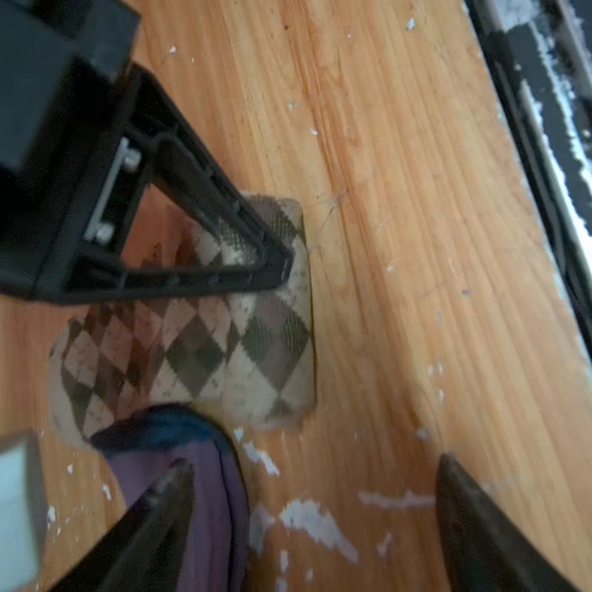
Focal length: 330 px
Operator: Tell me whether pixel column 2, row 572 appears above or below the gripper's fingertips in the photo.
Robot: below
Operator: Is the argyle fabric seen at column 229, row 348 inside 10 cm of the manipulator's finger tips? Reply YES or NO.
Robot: YES
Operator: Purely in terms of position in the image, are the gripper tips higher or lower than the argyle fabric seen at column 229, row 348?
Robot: lower
